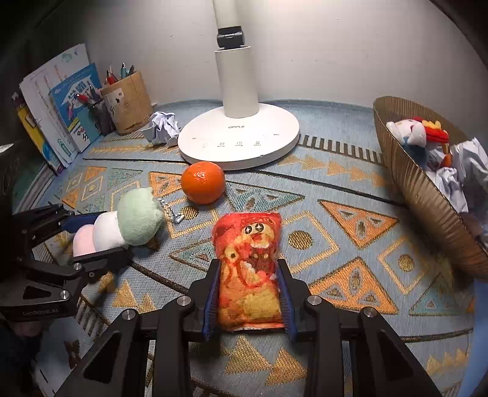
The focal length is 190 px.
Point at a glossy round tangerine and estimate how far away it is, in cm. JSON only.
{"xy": [203, 183], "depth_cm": 14.9}
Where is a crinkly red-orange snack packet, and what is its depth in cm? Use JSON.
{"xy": [249, 269], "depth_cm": 10.4}
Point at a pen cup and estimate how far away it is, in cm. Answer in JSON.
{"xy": [128, 101], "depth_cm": 25.7}
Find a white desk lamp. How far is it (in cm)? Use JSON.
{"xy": [238, 143], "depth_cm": 19.4}
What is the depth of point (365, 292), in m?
0.108
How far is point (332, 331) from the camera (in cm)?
5.6
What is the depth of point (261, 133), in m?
0.202
